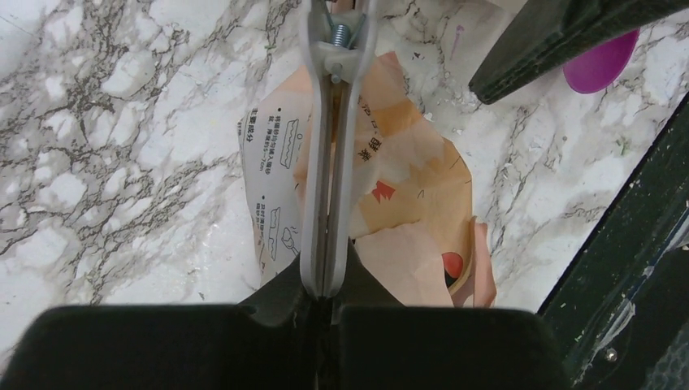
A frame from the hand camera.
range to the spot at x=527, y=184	28.6 centimetres
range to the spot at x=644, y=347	31.4 centimetres
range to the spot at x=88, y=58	23.4 centimetres
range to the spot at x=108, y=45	23.5 centimetres
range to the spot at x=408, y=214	17.5 centimetres
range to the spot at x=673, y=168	30.4 centimetres
